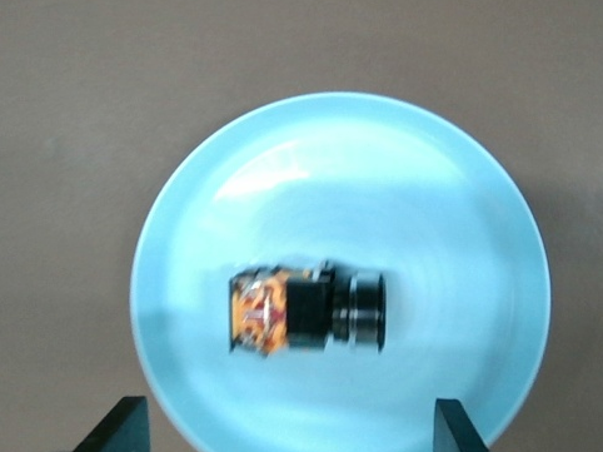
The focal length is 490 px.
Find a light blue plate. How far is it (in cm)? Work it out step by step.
Position in the image: (363, 180)
Edges: (170, 418), (508, 177)
Size in the image = √((508 − 170)² + (418 − 177)²) = 415 px
True size ≈ 18.5 cm
Depth = focal length × true size ÷ size in the image = 490 × 18.5 ÷ 415 = 21.8 cm
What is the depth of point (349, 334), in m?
0.204
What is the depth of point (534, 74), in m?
0.218
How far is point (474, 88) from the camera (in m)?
0.220
